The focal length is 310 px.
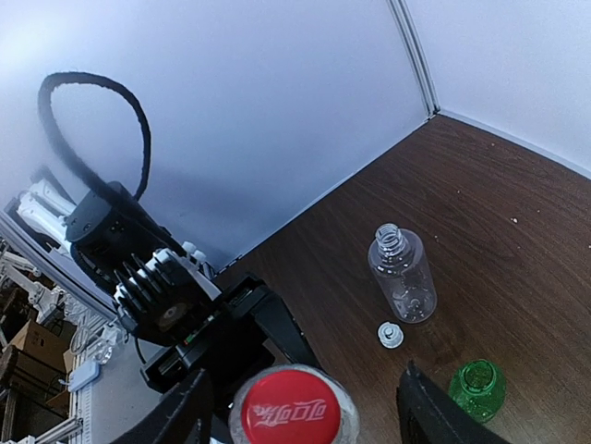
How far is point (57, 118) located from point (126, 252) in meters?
0.477

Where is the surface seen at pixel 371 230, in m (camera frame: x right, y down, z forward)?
(0.134, 0.019, 0.575)

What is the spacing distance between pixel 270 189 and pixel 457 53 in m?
0.527

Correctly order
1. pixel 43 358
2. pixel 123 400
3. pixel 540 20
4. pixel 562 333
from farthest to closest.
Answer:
pixel 43 358 → pixel 123 400 → pixel 540 20 → pixel 562 333

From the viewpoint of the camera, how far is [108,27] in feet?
1.356

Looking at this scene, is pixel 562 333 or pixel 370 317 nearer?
pixel 562 333

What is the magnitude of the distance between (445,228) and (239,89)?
0.463 m

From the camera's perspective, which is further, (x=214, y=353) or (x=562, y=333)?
(x=562, y=333)

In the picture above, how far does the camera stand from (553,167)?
0.449 m

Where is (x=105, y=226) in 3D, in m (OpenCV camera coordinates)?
(-0.124, 0.004, 0.174)

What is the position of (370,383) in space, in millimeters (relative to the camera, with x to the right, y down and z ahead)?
(97, 224, 385)

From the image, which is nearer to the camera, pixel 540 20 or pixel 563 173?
pixel 540 20

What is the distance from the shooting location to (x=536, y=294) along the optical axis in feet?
1.123

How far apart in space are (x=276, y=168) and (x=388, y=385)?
49.3cm

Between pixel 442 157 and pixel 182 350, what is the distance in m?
0.620

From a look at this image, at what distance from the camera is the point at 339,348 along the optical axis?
1.461 ft

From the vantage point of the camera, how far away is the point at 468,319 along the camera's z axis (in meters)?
0.376

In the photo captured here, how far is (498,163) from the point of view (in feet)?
1.726

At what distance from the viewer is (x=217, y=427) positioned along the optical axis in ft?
0.452

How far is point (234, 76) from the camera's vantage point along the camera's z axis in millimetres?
559

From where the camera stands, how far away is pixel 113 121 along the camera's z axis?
1.639 feet

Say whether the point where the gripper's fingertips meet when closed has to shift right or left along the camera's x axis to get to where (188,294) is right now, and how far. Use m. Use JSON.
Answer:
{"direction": "left", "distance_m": 0.052}

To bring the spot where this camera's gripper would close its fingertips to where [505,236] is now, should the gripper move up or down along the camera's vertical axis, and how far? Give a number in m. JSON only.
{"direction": "up", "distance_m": 0.029}

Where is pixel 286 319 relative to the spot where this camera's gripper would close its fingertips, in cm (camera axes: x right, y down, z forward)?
(-0.9, 0.1, 7.9)

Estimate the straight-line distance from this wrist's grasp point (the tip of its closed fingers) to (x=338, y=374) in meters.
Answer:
0.369

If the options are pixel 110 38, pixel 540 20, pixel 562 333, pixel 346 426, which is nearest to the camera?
pixel 346 426

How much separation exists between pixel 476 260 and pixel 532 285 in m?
0.099
